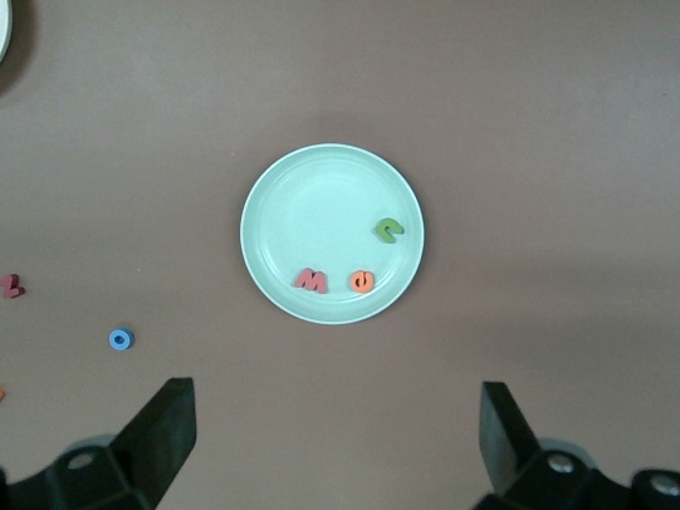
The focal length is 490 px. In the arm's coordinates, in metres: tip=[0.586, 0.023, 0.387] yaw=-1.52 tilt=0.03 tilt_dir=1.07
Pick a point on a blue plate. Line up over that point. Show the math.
Blue plate: at (316, 206)
Spot straight below the gripper: (370, 234)
Gap right in the picture ≈ -0.059 m
Gap up in the picture ≈ 0.032 m
Picture right, in the arm's axes = (cos(yaw), sin(yaw)) = (cos(-1.52), sin(-1.52)) = (0.051, -0.999)
Picture up, in the arm's axes = (-sin(yaw), cos(yaw)) = (0.999, 0.051)
Move = gap right * picture right + gap up * picture up = -0.059 * (0.051, -0.999) + 0.032 * (0.999, 0.051) = (0.029, 0.061) m
New position = tip + move = (0.586, 0.023) + (0.029, 0.061) = (0.615, 0.084) m
Length of the move = sqrt(0.029^2 + 0.061^2) = 0.068 m
Already lined up (within 0.02 m)? 0.068 >= 0.02, so no
